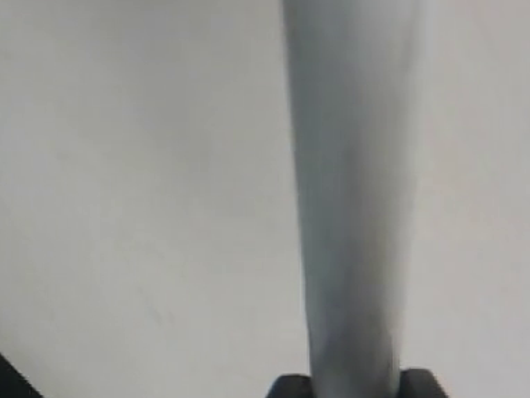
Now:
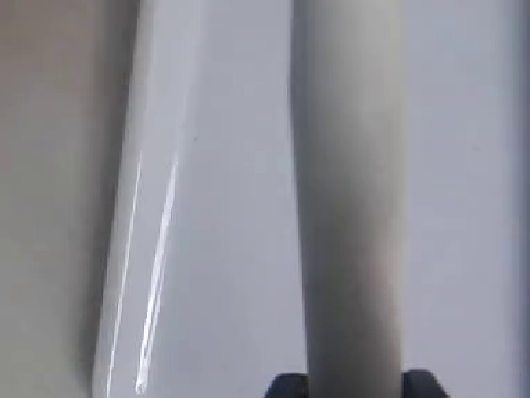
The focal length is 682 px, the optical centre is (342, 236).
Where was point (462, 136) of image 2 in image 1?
out of view
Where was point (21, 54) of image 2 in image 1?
out of view
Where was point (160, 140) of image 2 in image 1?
out of view
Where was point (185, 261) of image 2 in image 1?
out of view
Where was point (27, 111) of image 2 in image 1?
out of view
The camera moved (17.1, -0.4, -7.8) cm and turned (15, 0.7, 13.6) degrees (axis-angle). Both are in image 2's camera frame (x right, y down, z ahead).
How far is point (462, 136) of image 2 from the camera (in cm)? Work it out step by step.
Match in image 1: out of view, so can't triangulate
Depth by eye ≈ 21.7 cm
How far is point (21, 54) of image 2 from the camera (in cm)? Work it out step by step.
Match in image 1: out of view, so can't triangulate
Depth by eye ≈ 22.9 cm
